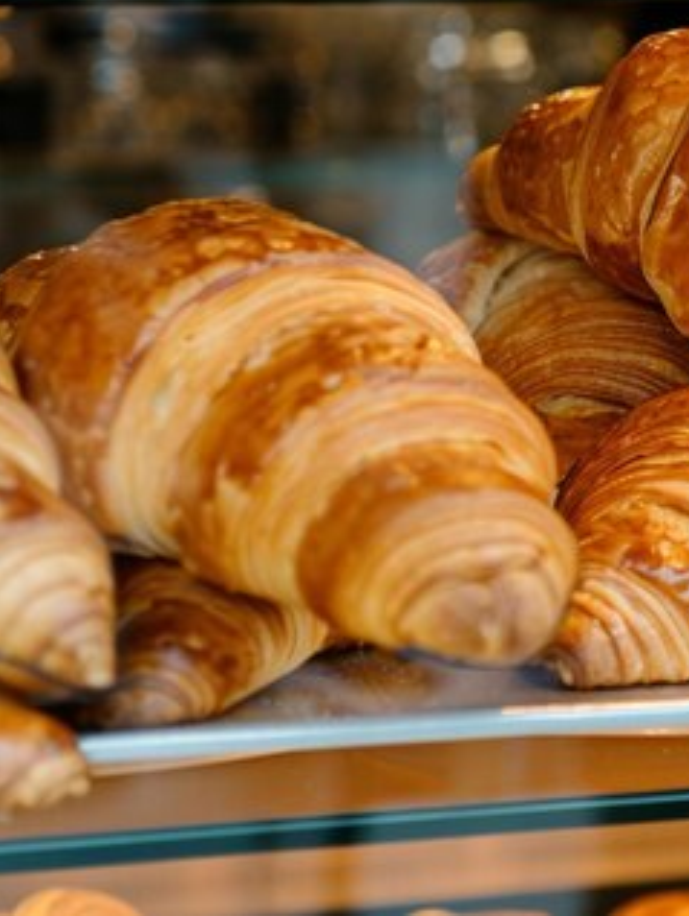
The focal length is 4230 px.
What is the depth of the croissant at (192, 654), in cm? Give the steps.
Opposite edges: (79, 717), (336, 640)
Physical span ≈ 4.1 cm
Span in pixels = sqrt((336 - 79)^2 + (717 - 640)^2) = 268 px
Distance = focal length * physical span / span in pixels = 4230 * 4.1 / 268 = 64.7 cm
